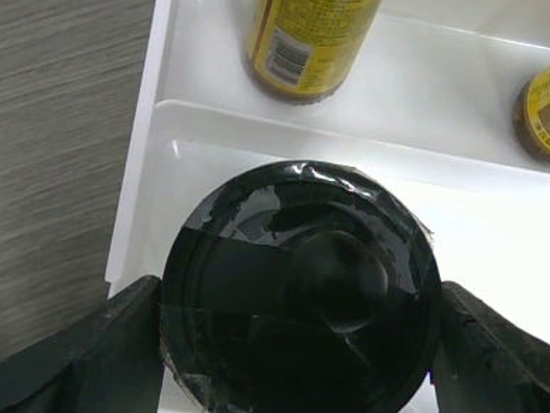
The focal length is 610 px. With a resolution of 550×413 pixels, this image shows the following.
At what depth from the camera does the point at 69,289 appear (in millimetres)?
235

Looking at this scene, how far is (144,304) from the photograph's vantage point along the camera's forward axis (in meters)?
0.13

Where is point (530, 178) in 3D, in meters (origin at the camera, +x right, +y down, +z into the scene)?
(0.099, -0.011, 0.230)

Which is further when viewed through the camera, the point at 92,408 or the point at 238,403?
the point at 238,403

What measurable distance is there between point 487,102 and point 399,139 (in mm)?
44

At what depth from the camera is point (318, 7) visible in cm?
18.7

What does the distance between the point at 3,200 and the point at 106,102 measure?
55mm

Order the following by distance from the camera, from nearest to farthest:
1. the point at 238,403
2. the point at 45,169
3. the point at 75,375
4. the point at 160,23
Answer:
1. the point at 75,375
2. the point at 238,403
3. the point at 160,23
4. the point at 45,169

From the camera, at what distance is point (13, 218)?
238 millimetres

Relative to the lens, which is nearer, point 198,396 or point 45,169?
point 198,396

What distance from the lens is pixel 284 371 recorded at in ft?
0.41

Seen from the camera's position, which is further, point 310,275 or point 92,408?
point 310,275

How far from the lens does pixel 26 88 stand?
0.815 ft

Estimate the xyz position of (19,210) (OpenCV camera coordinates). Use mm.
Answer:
(-98, 2, 239)

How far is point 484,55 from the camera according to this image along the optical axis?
0.27 metres

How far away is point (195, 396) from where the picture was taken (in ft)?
0.42

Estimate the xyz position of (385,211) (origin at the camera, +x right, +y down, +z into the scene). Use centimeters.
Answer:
(2.5, 0.1, 13.5)

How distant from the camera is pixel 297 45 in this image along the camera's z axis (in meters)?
0.21

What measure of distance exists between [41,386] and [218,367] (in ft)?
0.16

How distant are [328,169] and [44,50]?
0.16m

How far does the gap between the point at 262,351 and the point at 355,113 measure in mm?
153

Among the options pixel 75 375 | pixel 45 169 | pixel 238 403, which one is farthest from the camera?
pixel 45 169

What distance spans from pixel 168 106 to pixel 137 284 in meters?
0.09
